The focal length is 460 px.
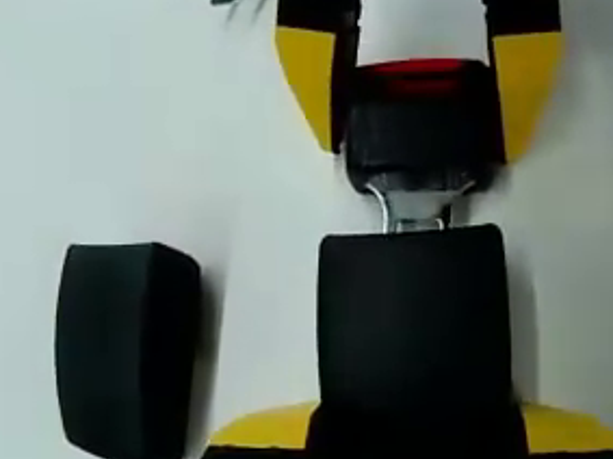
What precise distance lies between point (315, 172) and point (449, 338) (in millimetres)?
86

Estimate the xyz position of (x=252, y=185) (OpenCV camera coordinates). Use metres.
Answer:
(-0.021, -0.016, 0.172)

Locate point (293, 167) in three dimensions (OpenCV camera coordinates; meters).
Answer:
(-0.005, -0.023, 0.169)

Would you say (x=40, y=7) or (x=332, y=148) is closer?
(x=332, y=148)

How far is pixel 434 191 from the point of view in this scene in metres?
0.137

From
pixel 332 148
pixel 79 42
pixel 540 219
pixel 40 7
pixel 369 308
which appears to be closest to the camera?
pixel 369 308

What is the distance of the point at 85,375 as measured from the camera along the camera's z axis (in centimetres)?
13.6

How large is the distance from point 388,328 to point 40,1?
42.6 centimetres

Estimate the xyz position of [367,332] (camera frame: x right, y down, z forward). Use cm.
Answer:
(1.4, 2.4, 10.6)

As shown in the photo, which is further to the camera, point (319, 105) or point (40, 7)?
point (40, 7)

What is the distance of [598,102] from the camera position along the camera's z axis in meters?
0.139

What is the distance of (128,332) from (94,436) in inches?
1.62

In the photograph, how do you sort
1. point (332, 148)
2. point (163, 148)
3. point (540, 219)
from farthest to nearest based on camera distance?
point (163, 148) > point (332, 148) > point (540, 219)

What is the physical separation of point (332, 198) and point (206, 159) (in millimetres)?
59

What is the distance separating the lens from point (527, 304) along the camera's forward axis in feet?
0.408

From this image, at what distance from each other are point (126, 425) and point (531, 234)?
0.142 m

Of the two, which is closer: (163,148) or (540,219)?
(540,219)

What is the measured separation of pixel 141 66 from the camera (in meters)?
0.227

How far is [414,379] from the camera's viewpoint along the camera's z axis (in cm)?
9.9

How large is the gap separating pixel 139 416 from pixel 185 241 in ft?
0.226

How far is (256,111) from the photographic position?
18.6cm

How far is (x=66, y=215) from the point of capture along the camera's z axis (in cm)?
20.2

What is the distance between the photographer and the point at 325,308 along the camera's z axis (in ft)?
0.366
